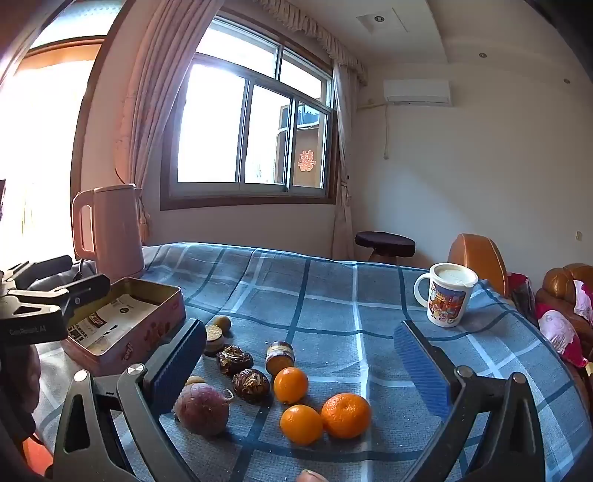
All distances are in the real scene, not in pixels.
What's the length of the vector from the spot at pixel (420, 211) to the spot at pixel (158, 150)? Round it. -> 240 centimetres
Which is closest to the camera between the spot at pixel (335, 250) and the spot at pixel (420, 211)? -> the spot at pixel (420, 211)
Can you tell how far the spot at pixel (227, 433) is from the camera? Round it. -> 15 centimetres
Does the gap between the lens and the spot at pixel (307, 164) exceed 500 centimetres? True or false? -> false
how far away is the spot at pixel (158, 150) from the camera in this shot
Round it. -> 98 centimetres
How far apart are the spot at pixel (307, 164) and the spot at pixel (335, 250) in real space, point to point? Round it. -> 101 centimetres
